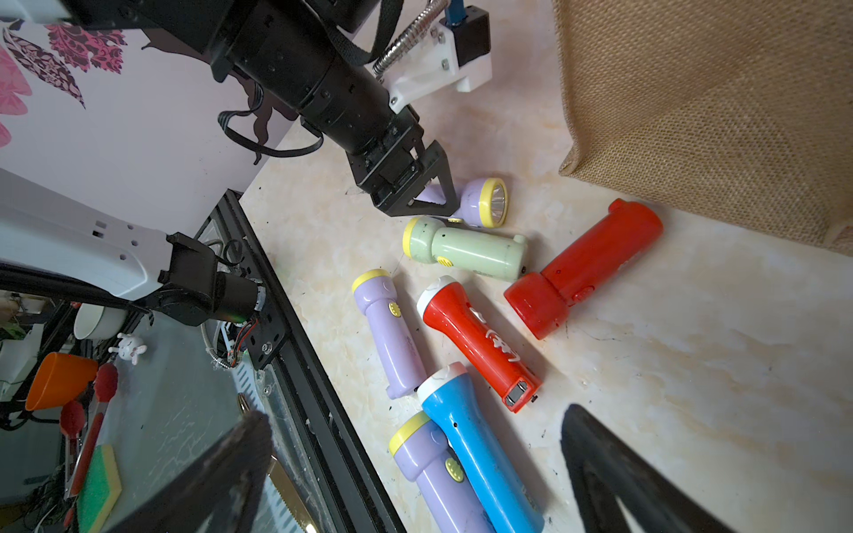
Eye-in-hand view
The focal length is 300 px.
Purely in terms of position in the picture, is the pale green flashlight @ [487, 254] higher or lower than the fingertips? Higher.
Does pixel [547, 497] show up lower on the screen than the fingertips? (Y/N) Y.
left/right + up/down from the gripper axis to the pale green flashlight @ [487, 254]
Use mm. 63 mm right; 31 mm down.
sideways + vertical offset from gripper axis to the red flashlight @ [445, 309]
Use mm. 25 mm right; 69 mm down.
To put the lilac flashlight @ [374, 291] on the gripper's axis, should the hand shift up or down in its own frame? Down.
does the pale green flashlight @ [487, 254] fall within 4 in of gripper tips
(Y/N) N.
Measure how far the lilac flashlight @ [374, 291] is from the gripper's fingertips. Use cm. 22.2 cm.
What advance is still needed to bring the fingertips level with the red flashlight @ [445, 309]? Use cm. 15.5 cm.
